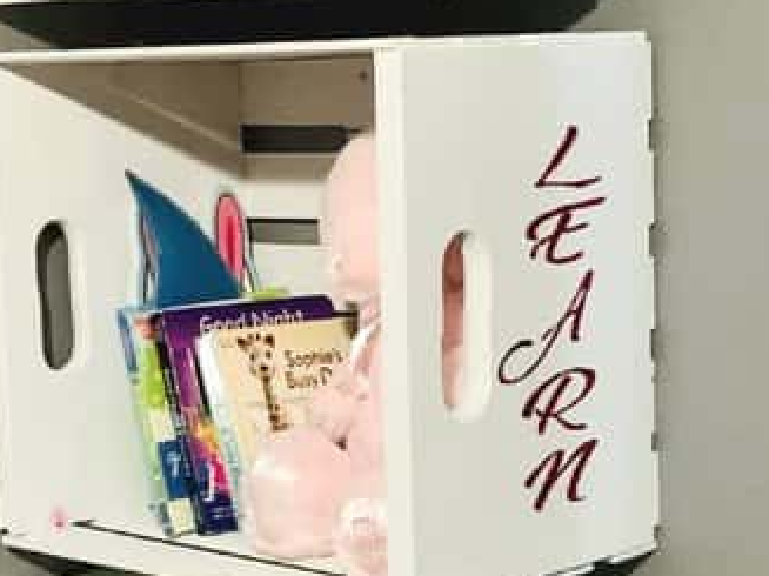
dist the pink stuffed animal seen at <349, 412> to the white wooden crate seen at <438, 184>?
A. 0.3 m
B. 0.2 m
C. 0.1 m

B

